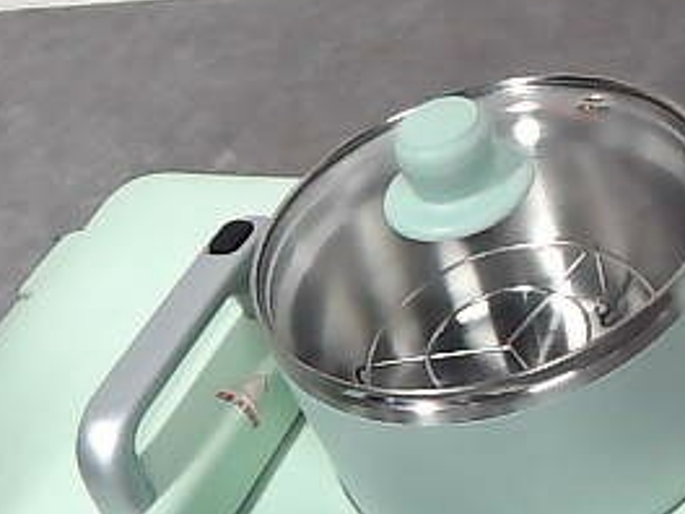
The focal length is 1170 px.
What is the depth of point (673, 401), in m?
0.36
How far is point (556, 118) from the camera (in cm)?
41.3
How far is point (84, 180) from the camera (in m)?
0.81
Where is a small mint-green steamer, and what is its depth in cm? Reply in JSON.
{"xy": [504, 302], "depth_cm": 40.7}
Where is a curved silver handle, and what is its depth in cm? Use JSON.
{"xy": [107, 445], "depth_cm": 42.9}
